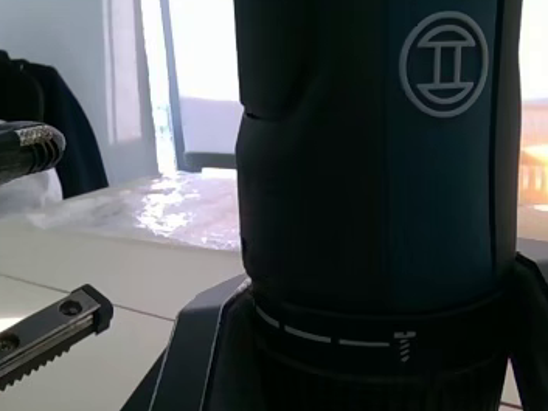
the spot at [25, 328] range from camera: 15 cm
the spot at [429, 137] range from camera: 7 cm
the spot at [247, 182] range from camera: 8 cm
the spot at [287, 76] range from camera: 7 cm
